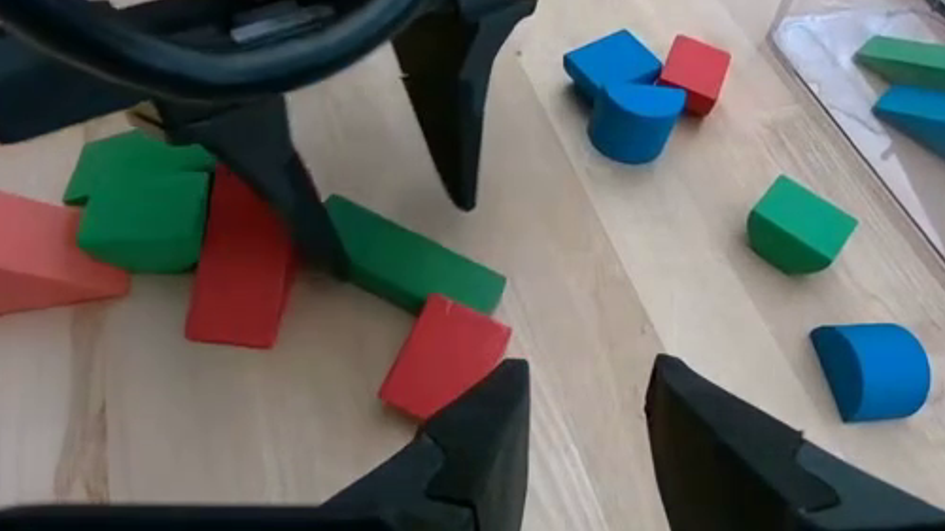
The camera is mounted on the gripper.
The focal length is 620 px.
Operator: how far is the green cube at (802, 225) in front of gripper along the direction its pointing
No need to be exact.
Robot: 0.15 m
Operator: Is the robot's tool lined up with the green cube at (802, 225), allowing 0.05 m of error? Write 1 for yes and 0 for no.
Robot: 0
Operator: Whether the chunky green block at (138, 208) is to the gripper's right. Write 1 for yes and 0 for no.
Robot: 0
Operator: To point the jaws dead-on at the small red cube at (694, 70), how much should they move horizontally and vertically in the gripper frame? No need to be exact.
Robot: 0.06 m to the right, then 0.04 m up
